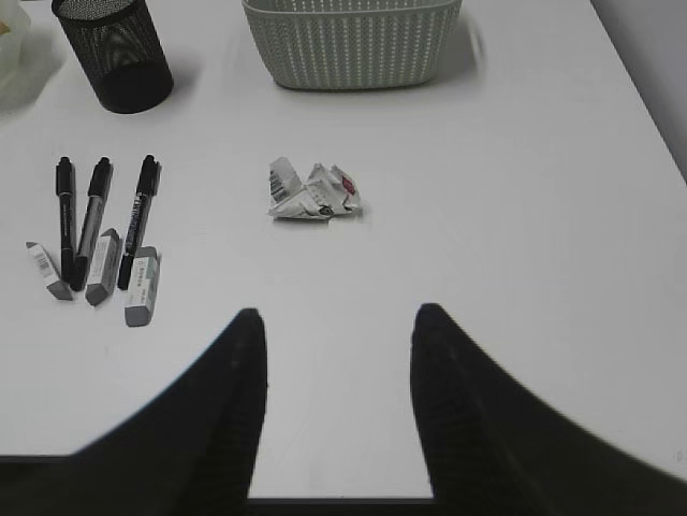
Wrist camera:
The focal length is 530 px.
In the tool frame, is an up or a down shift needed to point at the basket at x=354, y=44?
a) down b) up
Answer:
b
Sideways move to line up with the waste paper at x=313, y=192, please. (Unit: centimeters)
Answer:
1.6 cm left
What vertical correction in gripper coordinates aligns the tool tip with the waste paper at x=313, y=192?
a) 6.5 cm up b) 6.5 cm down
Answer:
b
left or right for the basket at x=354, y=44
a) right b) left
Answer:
a
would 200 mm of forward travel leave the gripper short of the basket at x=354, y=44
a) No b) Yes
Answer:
b
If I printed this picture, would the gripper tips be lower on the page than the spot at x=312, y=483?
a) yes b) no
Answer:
b
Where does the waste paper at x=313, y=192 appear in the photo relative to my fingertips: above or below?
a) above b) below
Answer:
a
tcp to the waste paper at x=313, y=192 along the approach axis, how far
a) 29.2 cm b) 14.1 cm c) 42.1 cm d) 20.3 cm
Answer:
a
